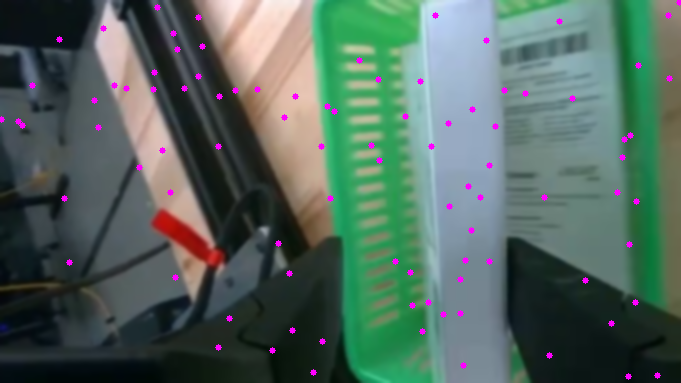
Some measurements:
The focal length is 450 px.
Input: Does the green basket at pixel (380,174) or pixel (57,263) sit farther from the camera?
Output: pixel (57,263)
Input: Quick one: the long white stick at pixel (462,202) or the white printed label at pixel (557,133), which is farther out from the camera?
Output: white printed label
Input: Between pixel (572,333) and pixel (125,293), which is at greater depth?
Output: pixel (125,293)
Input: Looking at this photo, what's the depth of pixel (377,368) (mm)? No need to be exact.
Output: 184
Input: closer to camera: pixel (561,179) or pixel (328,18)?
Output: pixel (561,179)
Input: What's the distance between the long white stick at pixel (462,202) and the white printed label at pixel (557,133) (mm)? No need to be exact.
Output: 74
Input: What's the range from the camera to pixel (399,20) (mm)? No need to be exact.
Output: 167
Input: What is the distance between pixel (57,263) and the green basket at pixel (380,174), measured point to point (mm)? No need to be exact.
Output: 4397
